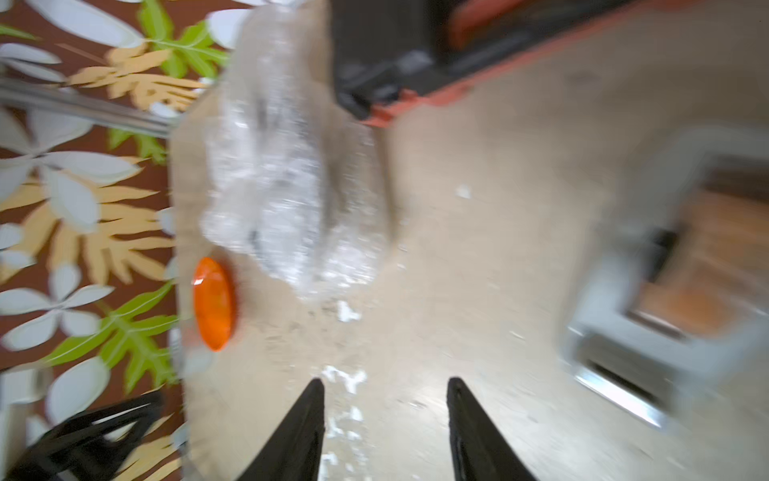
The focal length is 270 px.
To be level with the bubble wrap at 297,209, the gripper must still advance 134 millimetres.
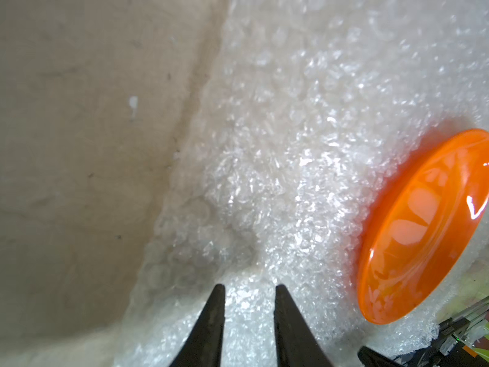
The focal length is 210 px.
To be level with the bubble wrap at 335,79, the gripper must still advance 37 millimetres.
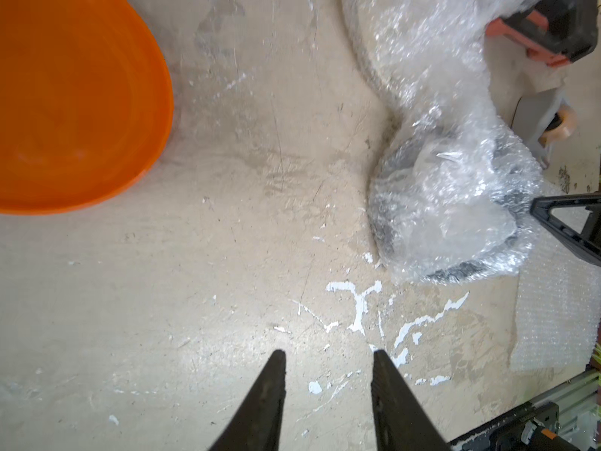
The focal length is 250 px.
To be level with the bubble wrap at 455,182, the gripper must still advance 166 millimetres.
